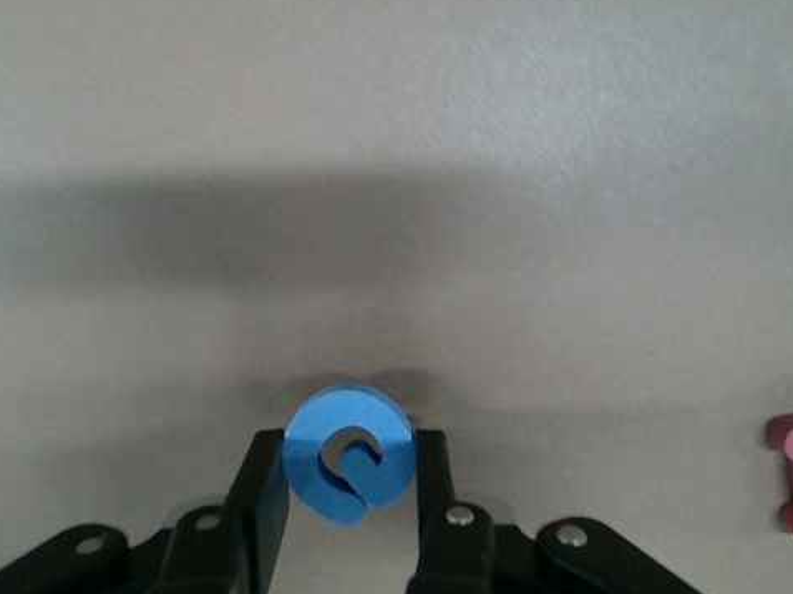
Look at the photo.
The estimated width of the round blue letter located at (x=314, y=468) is 3.1 cm.
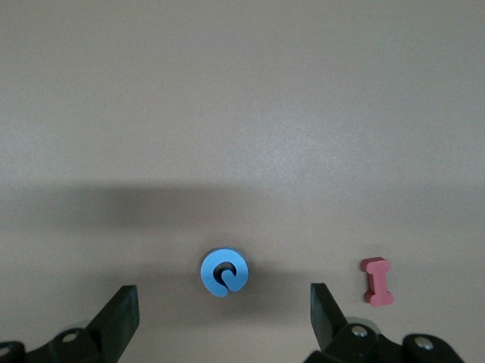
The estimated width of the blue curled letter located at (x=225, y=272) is 3.2 cm.
